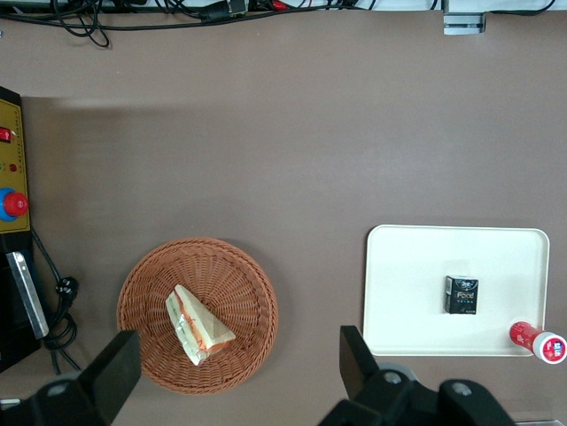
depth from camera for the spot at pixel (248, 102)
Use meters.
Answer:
0.665
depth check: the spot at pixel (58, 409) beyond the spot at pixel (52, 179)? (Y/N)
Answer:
N
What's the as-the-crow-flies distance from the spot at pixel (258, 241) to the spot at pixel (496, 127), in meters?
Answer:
0.530
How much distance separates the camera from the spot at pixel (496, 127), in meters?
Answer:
0.686
